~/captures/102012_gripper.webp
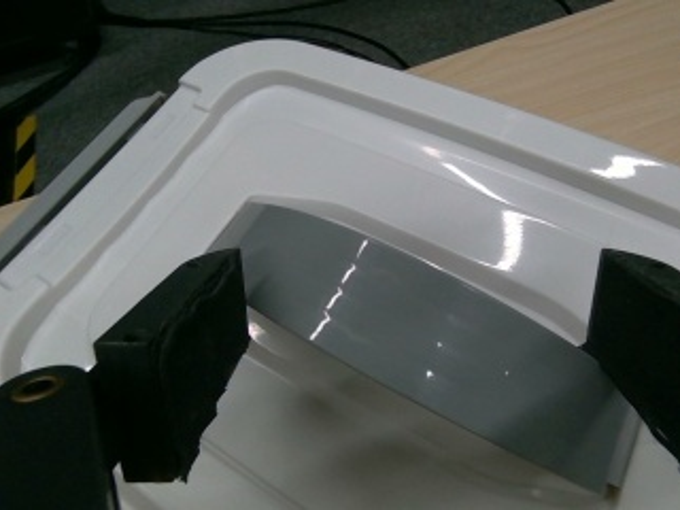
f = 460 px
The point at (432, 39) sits 128 centimetres from the camera.
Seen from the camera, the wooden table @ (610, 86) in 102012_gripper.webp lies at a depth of 31 centimetres.
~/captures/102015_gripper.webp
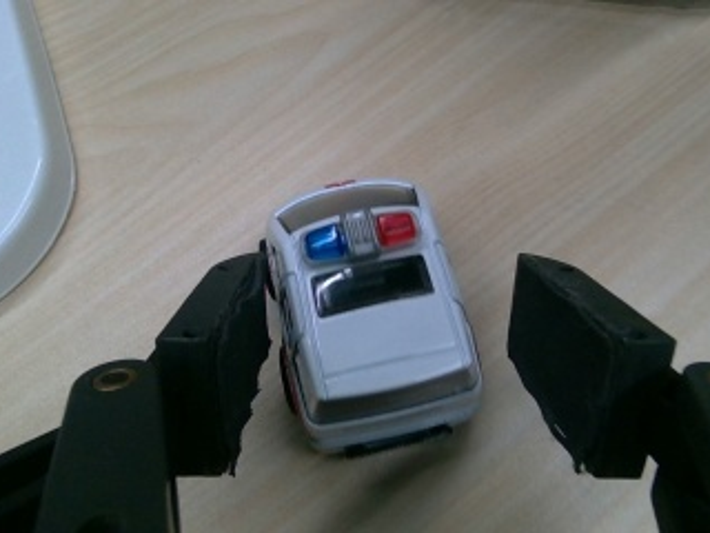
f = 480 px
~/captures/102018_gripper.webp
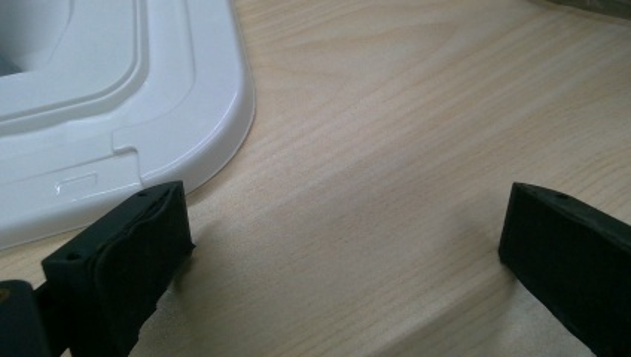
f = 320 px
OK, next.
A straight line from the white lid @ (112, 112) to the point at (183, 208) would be 6 centimetres long.
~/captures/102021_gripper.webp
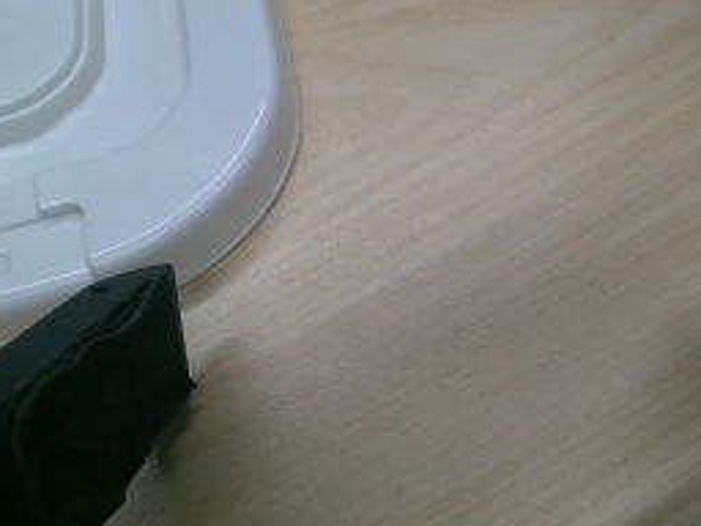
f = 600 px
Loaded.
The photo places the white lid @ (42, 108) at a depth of 12 centimetres.
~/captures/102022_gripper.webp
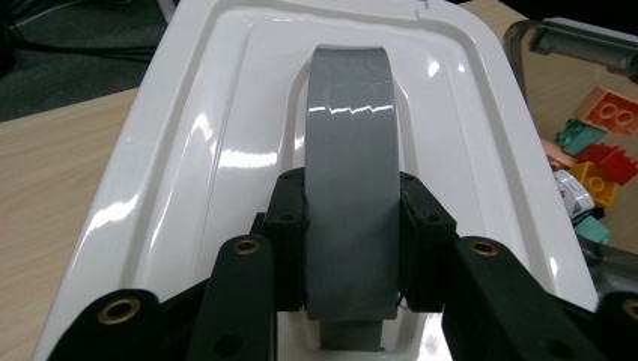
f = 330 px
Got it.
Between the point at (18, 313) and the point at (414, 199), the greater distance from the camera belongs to the point at (18, 313).
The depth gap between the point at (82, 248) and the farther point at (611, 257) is 7 centimetres.
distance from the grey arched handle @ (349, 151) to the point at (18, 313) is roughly 28 centimetres
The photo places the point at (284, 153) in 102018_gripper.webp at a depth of 11 centimetres.
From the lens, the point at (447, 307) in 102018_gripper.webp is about 9 centimetres away.
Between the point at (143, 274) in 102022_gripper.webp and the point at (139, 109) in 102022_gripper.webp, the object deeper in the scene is the point at (139, 109) in 102022_gripper.webp.
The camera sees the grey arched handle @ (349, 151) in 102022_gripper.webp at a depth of 9 centimetres.
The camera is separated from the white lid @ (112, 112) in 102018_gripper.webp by 11 centimetres.
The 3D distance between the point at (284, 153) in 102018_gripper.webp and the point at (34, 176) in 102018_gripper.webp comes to 8 centimetres.
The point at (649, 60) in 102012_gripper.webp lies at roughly 32 centimetres from the camera.
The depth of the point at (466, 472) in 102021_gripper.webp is 9 centimetres.
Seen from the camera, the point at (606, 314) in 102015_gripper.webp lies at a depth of 7 centimetres.
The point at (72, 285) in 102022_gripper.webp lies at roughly 9 centimetres from the camera.
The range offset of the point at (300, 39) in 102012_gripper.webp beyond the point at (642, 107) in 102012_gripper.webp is 106 centimetres.
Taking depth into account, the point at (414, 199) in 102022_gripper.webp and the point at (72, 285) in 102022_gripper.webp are 10 centimetres apart.
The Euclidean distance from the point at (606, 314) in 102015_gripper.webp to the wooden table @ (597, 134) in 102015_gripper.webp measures 9 centimetres.
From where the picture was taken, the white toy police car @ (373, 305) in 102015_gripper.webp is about 10 centimetres away.
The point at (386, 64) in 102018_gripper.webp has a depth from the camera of 13 centimetres.
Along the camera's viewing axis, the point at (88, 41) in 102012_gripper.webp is 143 centimetres out.
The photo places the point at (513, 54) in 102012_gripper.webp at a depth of 34 centimetres.
